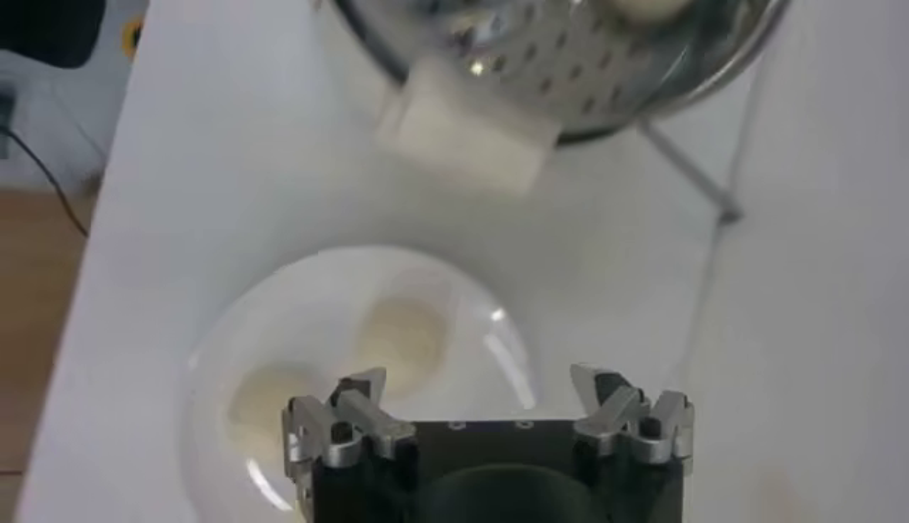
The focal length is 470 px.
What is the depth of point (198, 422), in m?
0.385
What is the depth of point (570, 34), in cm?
30.5
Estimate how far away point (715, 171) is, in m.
0.503
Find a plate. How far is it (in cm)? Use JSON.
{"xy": [226, 356], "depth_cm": 38.6}
